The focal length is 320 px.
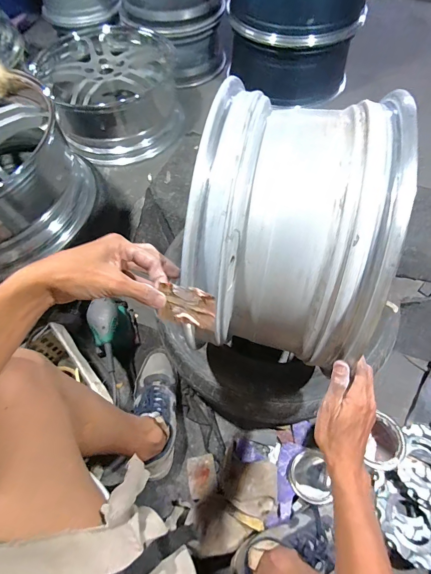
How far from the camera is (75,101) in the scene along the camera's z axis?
104.1cm

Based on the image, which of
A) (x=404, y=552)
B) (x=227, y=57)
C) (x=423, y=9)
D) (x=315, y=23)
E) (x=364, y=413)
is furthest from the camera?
(x=423, y=9)

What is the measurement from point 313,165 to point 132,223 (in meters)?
0.77

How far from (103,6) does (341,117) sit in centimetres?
147.9

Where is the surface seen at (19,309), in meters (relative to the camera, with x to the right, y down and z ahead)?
(-0.182, 0.021, 0.299)

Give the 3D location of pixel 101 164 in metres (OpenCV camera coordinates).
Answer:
(-0.420, -0.455, 1.192)

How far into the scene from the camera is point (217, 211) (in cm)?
38.7

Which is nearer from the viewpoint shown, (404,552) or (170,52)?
(404,552)

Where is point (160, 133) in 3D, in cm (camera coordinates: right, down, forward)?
(-20.2, -56.4, 118.4)

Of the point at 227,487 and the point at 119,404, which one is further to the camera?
the point at 119,404

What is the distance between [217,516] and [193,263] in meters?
0.53

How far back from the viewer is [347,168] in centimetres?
38.0

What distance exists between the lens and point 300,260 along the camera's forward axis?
39.5 cm

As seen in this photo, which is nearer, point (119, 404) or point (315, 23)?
point (119, 404)

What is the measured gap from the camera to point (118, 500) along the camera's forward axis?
0.42m

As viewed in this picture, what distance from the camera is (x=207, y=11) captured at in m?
1.26

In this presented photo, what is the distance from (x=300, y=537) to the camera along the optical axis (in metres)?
0.56

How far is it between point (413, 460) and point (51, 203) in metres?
0.97

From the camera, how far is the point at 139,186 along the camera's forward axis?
3.780 feet

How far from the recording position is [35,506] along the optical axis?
0.33 metres

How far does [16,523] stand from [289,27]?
4.933 feet

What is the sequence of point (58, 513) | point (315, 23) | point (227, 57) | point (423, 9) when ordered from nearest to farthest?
point (58, 513) → point (315, 23) → point (227, 57) → point (423, 9)

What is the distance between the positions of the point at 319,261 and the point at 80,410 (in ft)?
1.20
